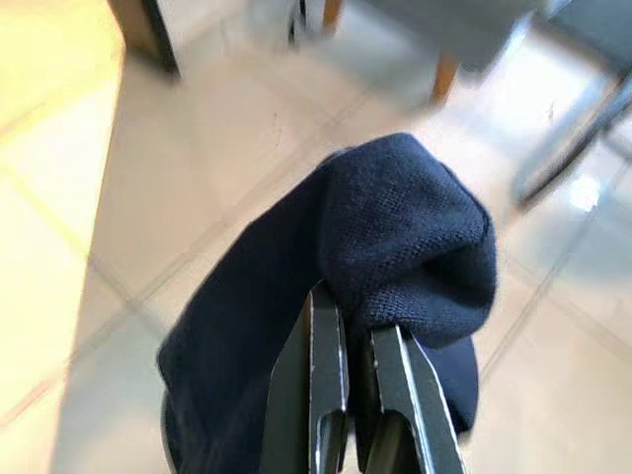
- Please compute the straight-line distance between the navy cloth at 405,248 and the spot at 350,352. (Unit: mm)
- 25 millimetres
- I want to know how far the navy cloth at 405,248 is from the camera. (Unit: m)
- 0.087 metres
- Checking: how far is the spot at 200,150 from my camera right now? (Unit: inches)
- 34.6 inches
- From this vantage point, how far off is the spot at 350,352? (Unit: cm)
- 8.3 centimetres
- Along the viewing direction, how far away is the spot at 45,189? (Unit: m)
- 0.845 metres
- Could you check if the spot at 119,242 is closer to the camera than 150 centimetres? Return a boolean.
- True
